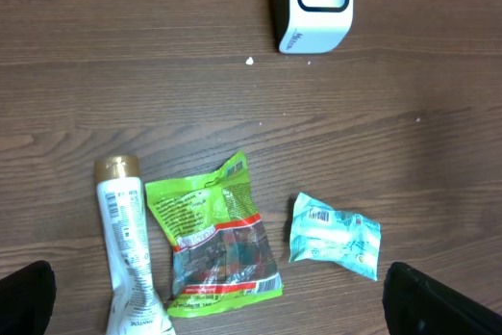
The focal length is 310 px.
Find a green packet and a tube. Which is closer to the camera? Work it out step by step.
Green packet: at (227, 278), depth ≈ 34.4 cm
Tube: at (139, 322), depth ≈ 30.0 cm
Compare the depths: 30.0 < 34.4
Answer: tube
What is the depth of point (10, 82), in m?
0.363
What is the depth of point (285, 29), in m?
0.401
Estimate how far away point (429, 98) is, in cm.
47.9
